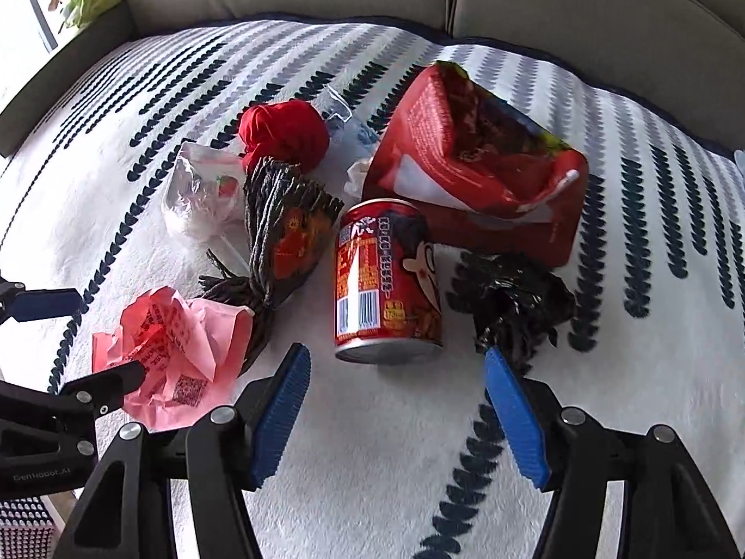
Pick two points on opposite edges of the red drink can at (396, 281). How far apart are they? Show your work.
Physical size ≈ 5.7 cm
Edges: (334, 281), (436, 281)
Size in the image = 436 - 334 = 102 px
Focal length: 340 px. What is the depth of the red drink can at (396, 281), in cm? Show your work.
Distance from the camera = focal length * physical size / size in the image = 340 * 5.7 / 102 = 19.0 cm
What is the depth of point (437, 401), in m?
0.202
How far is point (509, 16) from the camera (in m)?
0.372
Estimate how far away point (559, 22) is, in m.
0.344
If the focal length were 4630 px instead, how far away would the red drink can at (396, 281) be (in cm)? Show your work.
Distance from the camera = focal length * physical size / size in the image = 4630 * 5.7 / 102 = 258.7 cm
